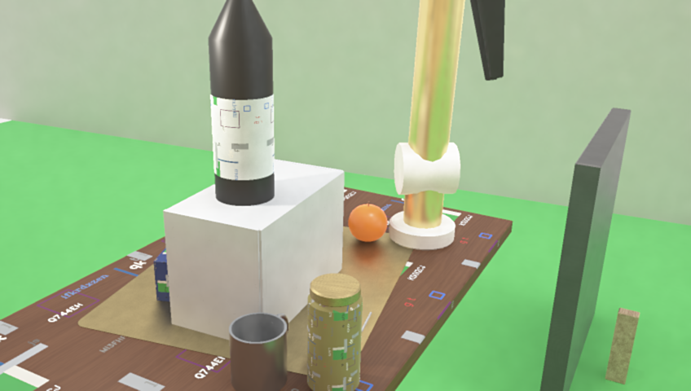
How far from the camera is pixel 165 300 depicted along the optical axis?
1052mm

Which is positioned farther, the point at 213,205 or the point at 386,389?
the point at 213,205

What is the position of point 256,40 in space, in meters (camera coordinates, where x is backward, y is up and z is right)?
(-0.879, 0.206, -0.119)

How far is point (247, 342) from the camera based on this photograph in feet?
2.662

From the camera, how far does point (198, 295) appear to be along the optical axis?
3.123ft

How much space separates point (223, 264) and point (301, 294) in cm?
16.2

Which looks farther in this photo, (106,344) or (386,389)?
(106,344)

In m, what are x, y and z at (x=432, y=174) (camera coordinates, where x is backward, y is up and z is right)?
(-1.216, 0.038, 0.160)

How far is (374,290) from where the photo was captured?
43.50 inches

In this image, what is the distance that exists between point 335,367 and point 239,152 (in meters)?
0.322

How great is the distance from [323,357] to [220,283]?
20.1 cm

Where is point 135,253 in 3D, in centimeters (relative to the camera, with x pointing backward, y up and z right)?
(-121.4, -10.7, -38.5)

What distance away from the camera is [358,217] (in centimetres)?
125.5

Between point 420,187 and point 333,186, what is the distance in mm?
218

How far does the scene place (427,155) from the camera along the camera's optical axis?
47.70 inches

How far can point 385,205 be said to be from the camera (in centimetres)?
147.3

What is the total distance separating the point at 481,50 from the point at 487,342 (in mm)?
1893

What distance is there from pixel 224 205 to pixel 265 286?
13.4cm

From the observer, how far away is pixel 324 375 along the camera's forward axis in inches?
32.40

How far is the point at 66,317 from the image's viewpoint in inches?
39.52
